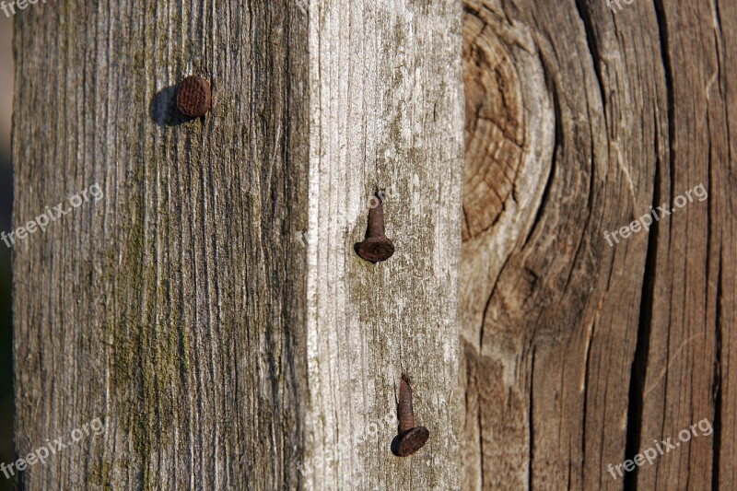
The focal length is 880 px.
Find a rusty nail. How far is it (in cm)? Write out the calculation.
Location: (407, 423)
Opposite edges: (403, 373), (409, 455)
Apparent size = √((409 − 403)² + (455 − 373)²) = 82 px
Actual size ≈ 2.0 cm
Distance from the camera = focal length × actual size / apparent size = 880 × 2.0 / 82 = 21.5 cm
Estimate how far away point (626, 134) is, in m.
0.246
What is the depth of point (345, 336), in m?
0.204
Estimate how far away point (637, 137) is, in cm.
24.7
